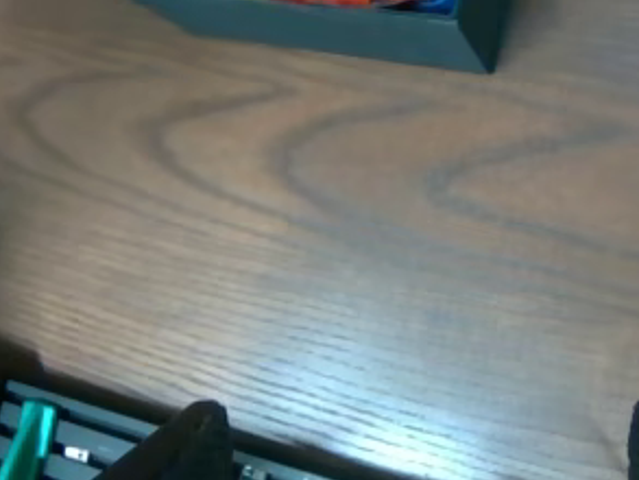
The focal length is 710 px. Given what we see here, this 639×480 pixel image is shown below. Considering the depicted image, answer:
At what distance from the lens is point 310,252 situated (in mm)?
417

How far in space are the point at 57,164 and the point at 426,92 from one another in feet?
0.851

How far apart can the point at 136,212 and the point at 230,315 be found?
9.6cm

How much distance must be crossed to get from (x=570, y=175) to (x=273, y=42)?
0.639 ft

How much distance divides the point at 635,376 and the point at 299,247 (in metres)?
0.197

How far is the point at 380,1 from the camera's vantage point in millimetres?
350

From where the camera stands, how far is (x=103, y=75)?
0.494m

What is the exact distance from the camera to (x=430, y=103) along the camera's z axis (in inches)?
15.52

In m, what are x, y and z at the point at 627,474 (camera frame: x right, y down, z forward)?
(0.150, 0.115, 0.334)

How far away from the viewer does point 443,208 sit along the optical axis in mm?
385

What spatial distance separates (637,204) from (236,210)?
0.232 metres

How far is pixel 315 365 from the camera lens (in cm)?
40.9

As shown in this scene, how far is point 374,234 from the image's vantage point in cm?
40.1

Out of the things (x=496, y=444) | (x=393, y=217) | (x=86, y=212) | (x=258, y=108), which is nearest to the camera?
(x=496, y=444)

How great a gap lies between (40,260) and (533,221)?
1.067 ft

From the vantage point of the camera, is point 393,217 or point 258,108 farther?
point 258,108

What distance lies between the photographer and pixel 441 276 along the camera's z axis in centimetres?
38.2

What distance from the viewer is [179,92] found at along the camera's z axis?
0.467 m

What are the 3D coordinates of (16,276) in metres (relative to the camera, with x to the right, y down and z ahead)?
(-0.199, 0.023, 0.506)

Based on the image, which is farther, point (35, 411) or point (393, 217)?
point (35, 411)

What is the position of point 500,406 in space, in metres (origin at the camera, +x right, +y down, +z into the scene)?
(0.094, 0.086, 0.363)

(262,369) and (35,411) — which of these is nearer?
(262,369)

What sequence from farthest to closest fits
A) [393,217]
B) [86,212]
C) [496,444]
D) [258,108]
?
[86,212] → [258,108] → [393,217] → [496,444]
